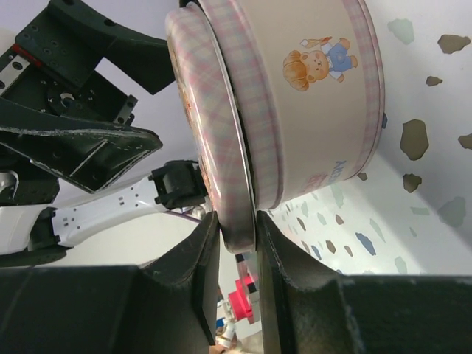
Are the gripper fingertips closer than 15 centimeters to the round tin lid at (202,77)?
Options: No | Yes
Yes
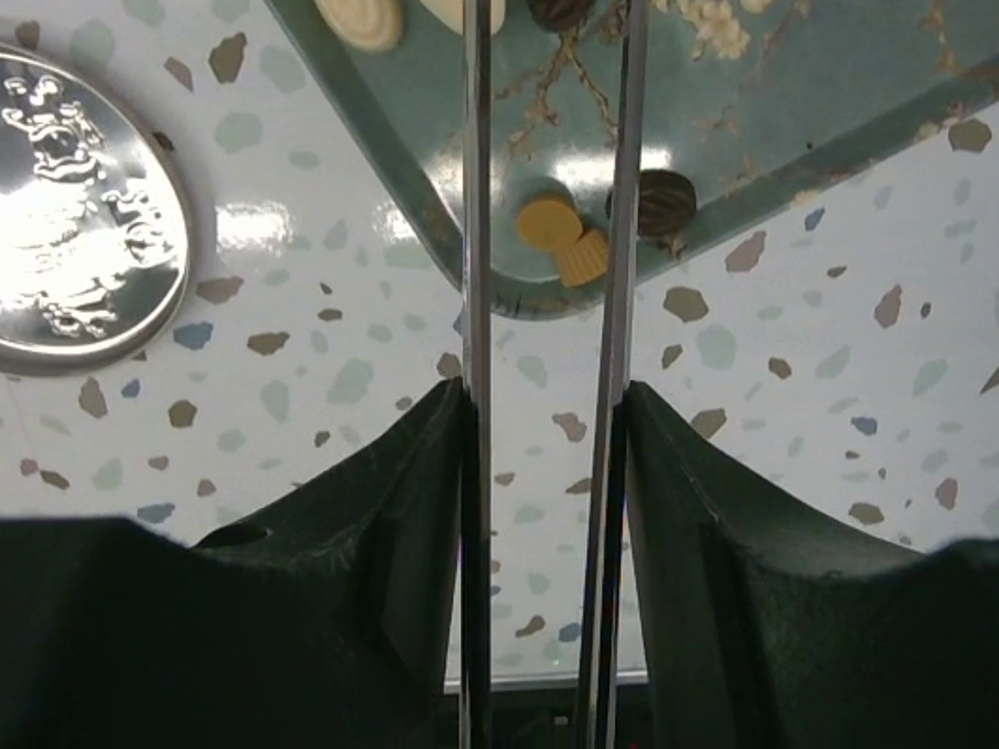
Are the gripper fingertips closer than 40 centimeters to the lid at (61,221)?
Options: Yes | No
Yes
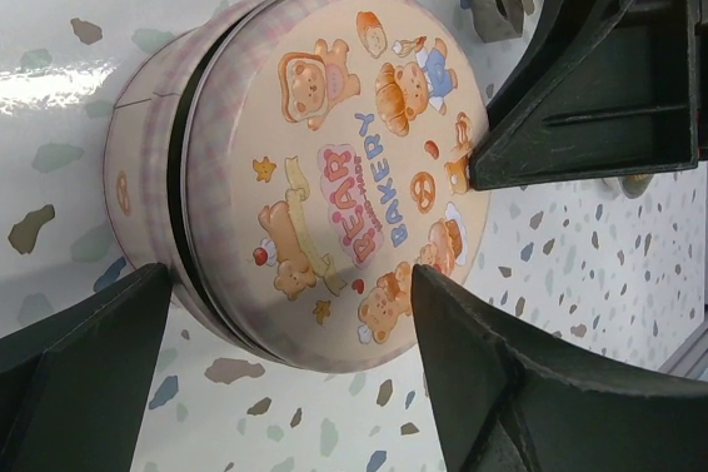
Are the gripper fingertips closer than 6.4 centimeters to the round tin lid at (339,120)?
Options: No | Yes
Yes
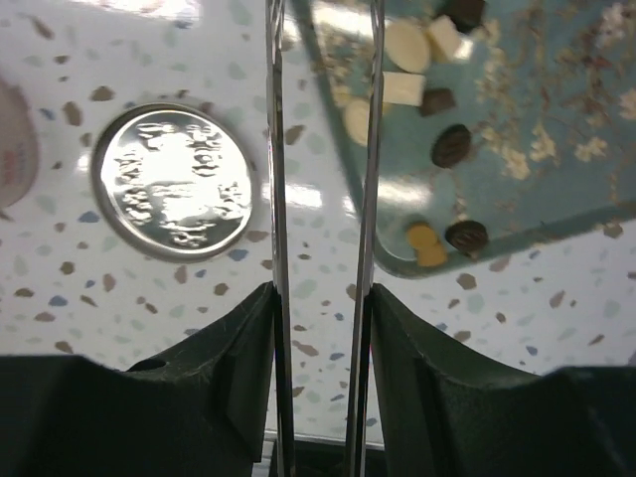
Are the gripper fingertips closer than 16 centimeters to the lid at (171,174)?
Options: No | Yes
No
